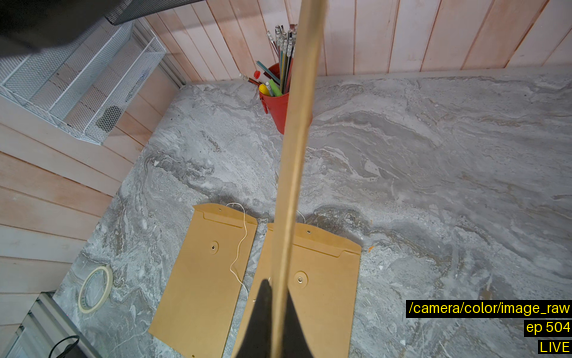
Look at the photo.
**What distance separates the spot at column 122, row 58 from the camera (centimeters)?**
56.0 cm

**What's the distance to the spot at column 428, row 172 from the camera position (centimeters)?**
34.6 cm

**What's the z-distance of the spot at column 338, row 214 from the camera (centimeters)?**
36.8 cm

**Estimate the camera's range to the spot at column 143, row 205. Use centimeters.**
55.9 cm

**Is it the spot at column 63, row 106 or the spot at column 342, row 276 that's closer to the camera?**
the spot at column 342, row 276

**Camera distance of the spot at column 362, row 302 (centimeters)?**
30.1 cm

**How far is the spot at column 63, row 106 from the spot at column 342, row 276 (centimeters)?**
69.9 cm

